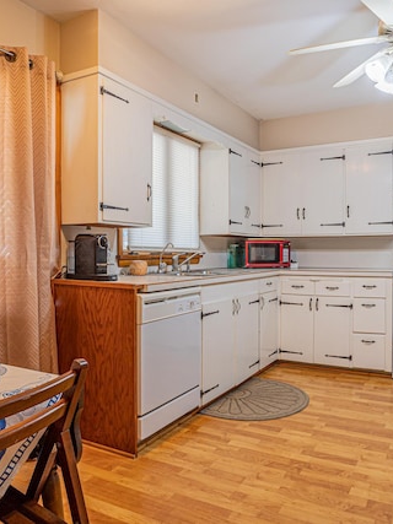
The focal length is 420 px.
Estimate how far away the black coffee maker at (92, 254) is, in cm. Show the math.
Edge pixels: (66, 267), (117, 267)
Physical size ≈ 29.2 cm
Size in the image = 117 - 66 = 51 px
Distance = focal length · physical size / size in the image = 420 · 29.2 / 51 = 240.5 cm
